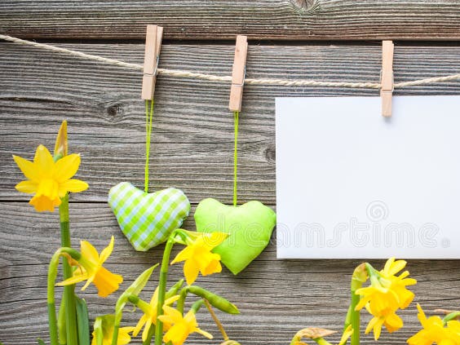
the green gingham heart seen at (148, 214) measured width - 59 mm.
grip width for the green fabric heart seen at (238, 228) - 63 mm.
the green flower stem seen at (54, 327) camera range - 540 mm.
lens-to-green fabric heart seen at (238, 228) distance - 617 mm.
